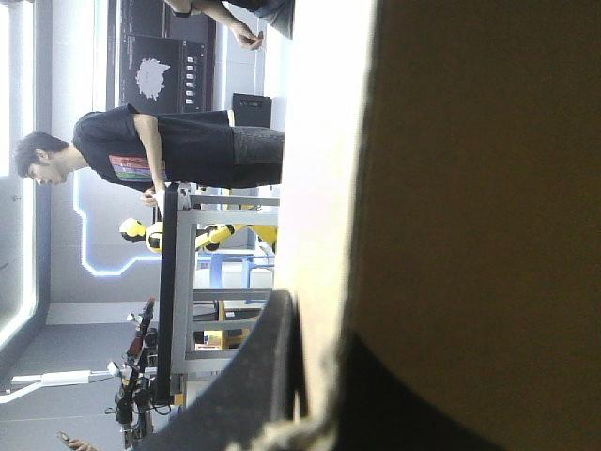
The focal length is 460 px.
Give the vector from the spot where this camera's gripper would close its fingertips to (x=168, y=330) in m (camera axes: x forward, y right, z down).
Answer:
(1.938, -0.567, 0.533)

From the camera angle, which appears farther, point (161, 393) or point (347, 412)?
point (161, 393)

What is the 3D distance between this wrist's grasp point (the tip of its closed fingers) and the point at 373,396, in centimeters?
5.0

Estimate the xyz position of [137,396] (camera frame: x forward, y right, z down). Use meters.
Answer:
(2.237, -0.759, 0.929)

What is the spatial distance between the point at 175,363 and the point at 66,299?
3604mm

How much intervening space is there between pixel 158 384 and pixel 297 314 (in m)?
2.208

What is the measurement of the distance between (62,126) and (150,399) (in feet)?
11.762

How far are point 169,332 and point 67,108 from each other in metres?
3.671

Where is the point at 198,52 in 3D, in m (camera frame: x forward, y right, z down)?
(4.531, -0.953, -1.462)

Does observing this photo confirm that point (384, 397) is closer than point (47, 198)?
Yes

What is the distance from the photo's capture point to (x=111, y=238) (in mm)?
5087

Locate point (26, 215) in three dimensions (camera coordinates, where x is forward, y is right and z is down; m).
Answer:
(4.686, -2.696, 0.131)

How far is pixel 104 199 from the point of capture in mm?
4985

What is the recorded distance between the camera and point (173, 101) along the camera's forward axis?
459.2 centimetres

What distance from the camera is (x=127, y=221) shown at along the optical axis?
5.031 metres

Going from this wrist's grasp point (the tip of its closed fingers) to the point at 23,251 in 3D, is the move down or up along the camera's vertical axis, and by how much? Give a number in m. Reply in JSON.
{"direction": "down", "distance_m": 0.457}

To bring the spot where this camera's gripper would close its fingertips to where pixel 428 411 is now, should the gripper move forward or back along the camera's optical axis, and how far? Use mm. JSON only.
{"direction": "back", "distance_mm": 53}

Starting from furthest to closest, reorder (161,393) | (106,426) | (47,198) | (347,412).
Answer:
(47,198) > (106,426) > (161,393) > (347,412)

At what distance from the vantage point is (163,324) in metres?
2.050

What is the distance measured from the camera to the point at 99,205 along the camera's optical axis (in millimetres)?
4981

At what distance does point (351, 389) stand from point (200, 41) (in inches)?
189.21

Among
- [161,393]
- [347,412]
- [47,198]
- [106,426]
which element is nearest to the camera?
[347,412]

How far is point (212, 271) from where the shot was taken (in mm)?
4145

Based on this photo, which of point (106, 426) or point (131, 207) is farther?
point (131, 207)

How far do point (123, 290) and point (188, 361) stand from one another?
341.3 cm

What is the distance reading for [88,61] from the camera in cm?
480.1

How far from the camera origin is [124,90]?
445.5 centimetres
